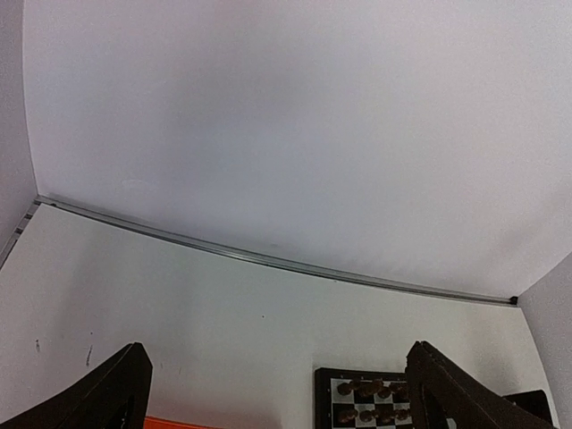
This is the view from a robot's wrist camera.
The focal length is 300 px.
Question: At what distance from the camera does pixel column 184, row 373 appear (centimetres)? Reply in plain English.
Answer: The distance between the lens and pixel column 184, row 373 is 30 cm.

Question: At what distance from the camera does pixel column 208, row 267 appear (centimetres)? Reply in plain English.
Answer: The distance between the lens and pixel column 208, row 267 is 41 cm.

Question: At what distance from the camera does pixel column 213, row 320 appear (centimetres)? Reply in plain English.
Answer: The distance between the lens and pixel column 213, row 320 is 36 cm.

Question: At what distance from the camera does pixel column 172, row 295 appear (centimetres)? Reply in plain English.
Answer: The distance between the lens and pixel column 172, row 295 is 36 cm.

Question: At what distance from the camera does pixel column 90, row 210 appear (centimetres)? Reply in plain English.
Answer: The distance between the lens and pixel column 90, row 210 is 41 cm.

Question: At what distance from the camera does pixel column 262, row 216 appear (centimetres)? Reply in plain English.
Answer: The distance between the lens and pixel column 262, row 216 is 43 cm.

Question: Camera-to-pixel column 12, row 210 range (centimetres)? Reply in plain English.
Answer: From the lens, pixel column 12, row 210 is about 31 cm away.

Question: How far from pixel column 172, row 295 is pixel column 262, row 216 (centimetres)? Reply in plain English.
Answer: The distance of pixel column 262, row 216 from pixel column 172, row 295 is about 16 cm.

